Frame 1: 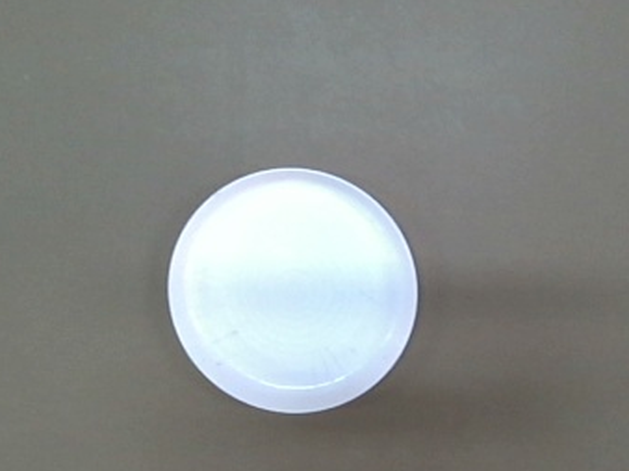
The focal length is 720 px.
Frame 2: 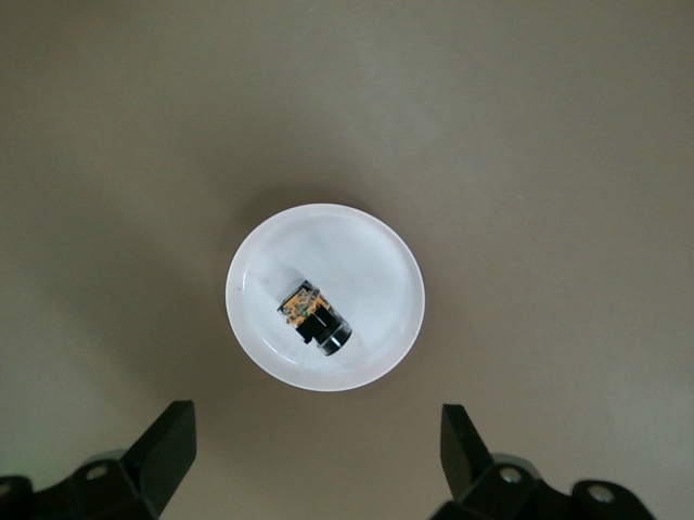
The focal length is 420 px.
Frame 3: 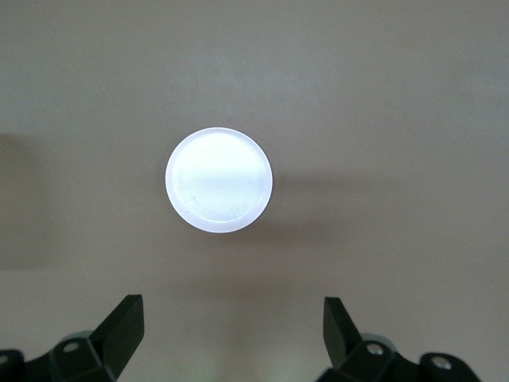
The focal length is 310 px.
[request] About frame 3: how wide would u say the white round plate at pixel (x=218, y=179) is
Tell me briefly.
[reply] Somewhere near 186 millimeters.
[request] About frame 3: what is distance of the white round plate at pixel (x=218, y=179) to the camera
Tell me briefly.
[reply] Somewhere near 544 millimeters.
